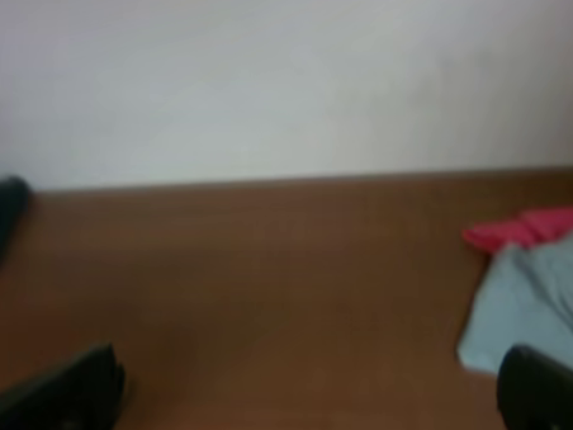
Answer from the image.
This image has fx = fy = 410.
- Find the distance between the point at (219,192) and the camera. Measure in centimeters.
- Estimated at 70.6 cm.
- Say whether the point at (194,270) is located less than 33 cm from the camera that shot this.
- no
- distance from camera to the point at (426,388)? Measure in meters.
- Roughly 0.417 m.
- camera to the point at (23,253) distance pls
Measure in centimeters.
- Somewhere near 65.7 cm.
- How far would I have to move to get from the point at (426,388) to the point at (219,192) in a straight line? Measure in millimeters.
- ~444 mm
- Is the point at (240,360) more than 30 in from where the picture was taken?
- no
